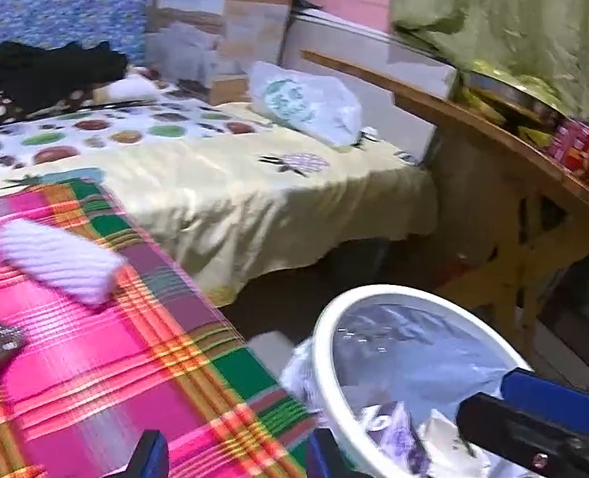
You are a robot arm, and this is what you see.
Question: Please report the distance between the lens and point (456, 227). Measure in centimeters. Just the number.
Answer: 115.9

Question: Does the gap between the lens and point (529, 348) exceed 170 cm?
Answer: no

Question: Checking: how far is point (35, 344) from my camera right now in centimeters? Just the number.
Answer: 21.6

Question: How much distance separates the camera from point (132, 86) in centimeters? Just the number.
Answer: 102.3

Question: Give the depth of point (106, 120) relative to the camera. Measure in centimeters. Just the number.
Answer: 87.8

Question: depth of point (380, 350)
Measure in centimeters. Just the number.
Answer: 40.6

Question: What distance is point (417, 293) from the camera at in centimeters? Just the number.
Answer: 39.7

